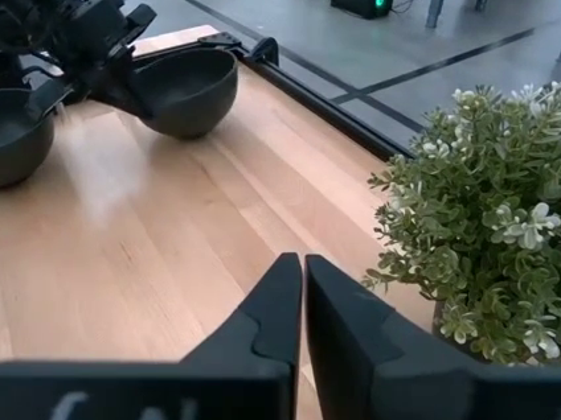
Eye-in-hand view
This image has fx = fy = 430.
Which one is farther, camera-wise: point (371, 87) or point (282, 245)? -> point (371, 87)
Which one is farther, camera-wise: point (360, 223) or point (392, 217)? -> point (360, 223)
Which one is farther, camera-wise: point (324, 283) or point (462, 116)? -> point (462, 116)
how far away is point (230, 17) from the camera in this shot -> around 349.6cm
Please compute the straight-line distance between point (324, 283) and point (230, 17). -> around 379.5cm
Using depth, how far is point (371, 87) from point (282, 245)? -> around 239.7cm
